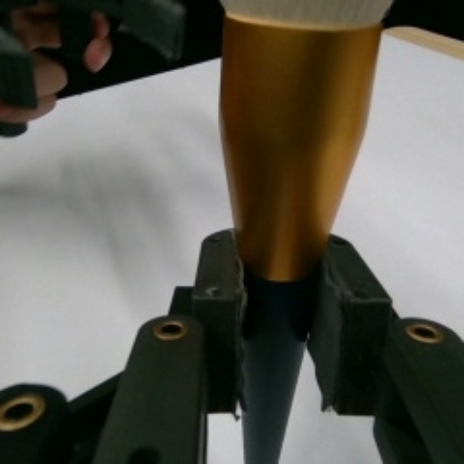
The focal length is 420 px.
- Set the gripper width for the gold ferrule: how wide is it? Round it.
- Approximately 2 cm
- Please report the distance between the lens and the makeup brush located at [302, 43]. Round it.
- Approximately 5 cm
